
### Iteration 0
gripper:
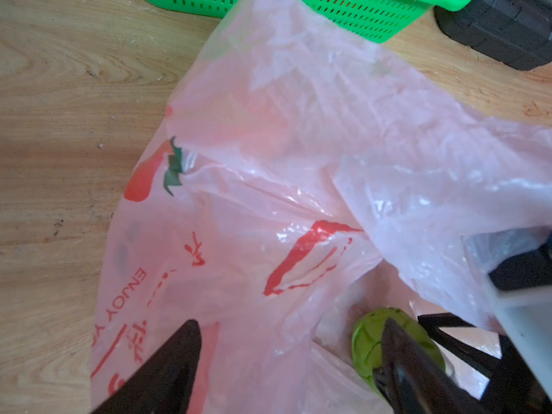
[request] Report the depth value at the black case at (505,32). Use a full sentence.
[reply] The black case at (505,32) lies at roughly 0.327 meters from the camera.
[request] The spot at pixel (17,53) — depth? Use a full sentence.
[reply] In this image, the depth of the spot at pixel (17,53) is roughly 0.183 meters.
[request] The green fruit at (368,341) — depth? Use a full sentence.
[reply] The green fruit at (368,341) sits 0.194 meters from the camera.

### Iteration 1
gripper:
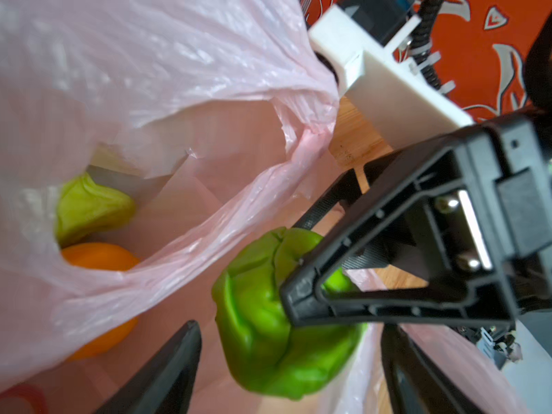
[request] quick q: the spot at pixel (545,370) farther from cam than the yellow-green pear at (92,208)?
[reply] Yes

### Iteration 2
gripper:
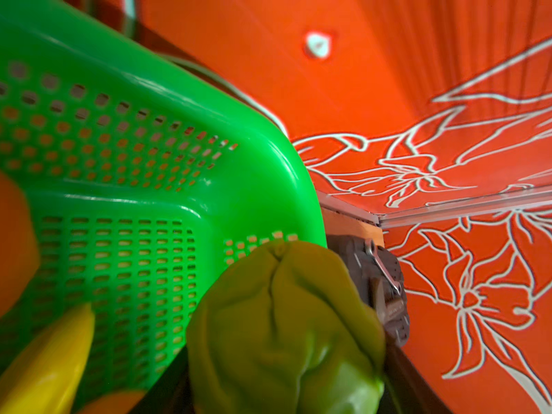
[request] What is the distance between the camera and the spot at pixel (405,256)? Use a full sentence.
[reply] In camera coordinates, the spot at pixel (405,256) has a depth of 0.620 meters.
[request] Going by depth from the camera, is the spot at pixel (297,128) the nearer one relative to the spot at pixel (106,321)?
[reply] No

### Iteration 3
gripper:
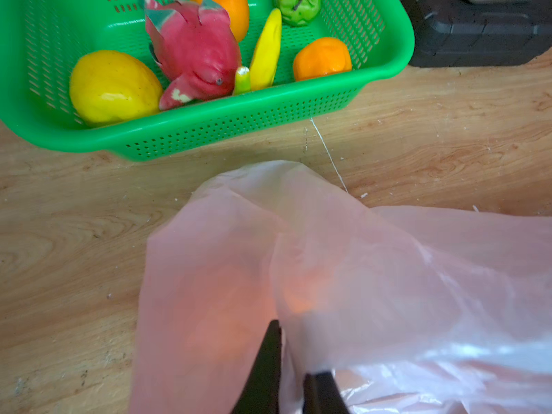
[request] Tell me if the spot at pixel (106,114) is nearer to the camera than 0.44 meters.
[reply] Yes

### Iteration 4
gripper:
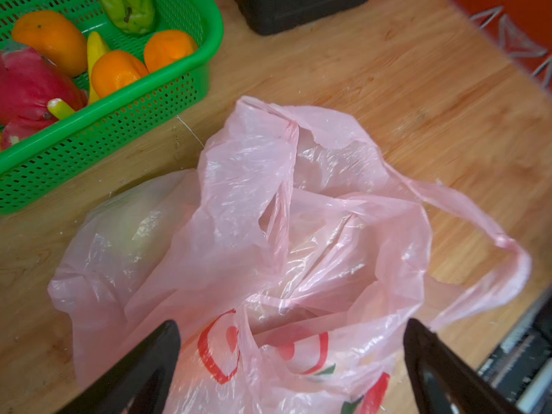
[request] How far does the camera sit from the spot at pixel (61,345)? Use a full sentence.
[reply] The z-distance from the camera to the spot at pixel (61,345) is 0.261 meters.
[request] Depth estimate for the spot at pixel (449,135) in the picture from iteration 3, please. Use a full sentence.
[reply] Relative to the camera, the spot at pixel (449,135) in the picture from iteration 3 sits at a depth of 0.320 meters.
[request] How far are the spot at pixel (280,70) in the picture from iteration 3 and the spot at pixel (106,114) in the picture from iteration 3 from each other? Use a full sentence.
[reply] The actual distance between the spot at pixel (280,70) in the picture from iteration 3 and the spot at pixel (106,114) in the picture from iteration 3 is close to 0.213 meters.
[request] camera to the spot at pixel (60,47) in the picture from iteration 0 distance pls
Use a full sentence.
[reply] The spot at pixel (60,47) in the picture from iteration 0 sits 0.192 meters from the camera.
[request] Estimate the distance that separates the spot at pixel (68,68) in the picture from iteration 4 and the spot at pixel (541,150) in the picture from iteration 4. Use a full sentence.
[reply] The distance from the spot at pixel (68,68) in the picture from iteration 4 to the spot at pixel (541,150) in the picture from iteration 4 is 0.711 meters.
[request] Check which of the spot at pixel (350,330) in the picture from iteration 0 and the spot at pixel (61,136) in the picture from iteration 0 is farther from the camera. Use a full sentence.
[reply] Seen from the camera, of the spot at pixel (350,330) in the picture from iteration 0 and the spot at pixel (61,136) in the picture from iteration 0 the further one is the spot at pixel (350,330) in the picture from iteration 0.
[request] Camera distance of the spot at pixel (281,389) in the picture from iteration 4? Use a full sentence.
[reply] The camera's distance to the spot at pixel (281,389) in the picture from iteration 4 comes out to 0.185 meters.
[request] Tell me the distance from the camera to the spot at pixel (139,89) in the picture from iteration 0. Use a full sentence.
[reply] From where the picture was taken, the spot at pixel (139,89) in the picture from iteration 0 is about 0.205 meters away.
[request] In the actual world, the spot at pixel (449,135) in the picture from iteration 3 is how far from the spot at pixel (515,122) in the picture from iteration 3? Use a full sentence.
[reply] The distance from the spot at pixel (449,135) in the picture from iteration 3 to the spot at pixel (515,122) in the picture from iteration 3 is 0.128 meters.
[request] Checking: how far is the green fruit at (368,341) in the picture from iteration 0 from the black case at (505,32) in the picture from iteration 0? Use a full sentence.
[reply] A string stretched from the green fruit at (368,341) in the picture from iteration 0 to the black case at (505,32) in the picture from iteration 0 would measure 0.468 meters.
